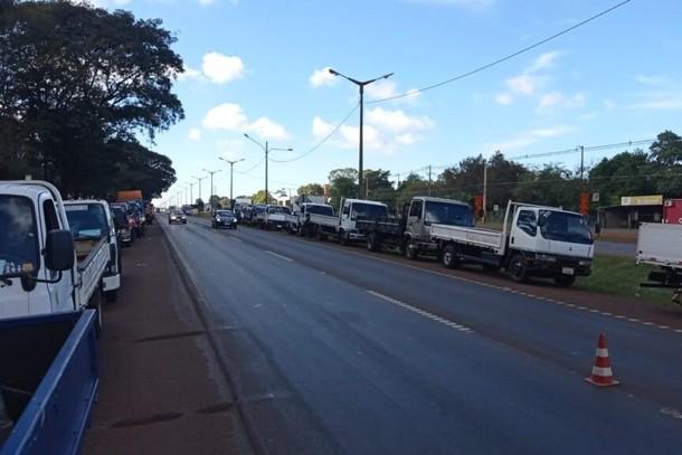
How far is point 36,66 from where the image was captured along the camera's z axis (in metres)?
40.6

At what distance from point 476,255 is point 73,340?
64.4 feet

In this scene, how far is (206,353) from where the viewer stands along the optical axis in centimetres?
894

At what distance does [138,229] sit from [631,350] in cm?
3698

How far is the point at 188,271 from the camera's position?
2003cm

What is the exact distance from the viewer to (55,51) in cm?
4084

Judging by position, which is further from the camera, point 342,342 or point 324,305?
point 324,305

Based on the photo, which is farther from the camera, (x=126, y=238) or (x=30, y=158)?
(x=30, y=158)

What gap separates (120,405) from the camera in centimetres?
671

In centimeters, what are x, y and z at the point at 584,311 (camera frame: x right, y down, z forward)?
(481, 166, 1387)

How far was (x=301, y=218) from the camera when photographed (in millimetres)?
45812

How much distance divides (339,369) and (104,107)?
42.7 m

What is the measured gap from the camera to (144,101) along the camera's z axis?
5050 cm

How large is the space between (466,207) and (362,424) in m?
22.4

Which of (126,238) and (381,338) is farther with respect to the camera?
(126,238)

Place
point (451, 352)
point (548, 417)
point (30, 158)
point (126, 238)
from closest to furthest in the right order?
point (548, 417), point (451, 352), point (126, 238), point (30, 158)

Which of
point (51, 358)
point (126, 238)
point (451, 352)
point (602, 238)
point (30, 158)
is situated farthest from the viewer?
point (602, 238)

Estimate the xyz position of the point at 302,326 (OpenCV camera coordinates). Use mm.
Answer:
(-588, 1517, 10695)

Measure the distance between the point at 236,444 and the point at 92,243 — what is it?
9.13 m

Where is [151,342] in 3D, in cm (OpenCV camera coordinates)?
(-264, 161, 979)

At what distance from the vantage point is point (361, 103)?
4122 centimetres

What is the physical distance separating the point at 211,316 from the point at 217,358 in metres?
3.24

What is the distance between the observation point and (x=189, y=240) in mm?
37531
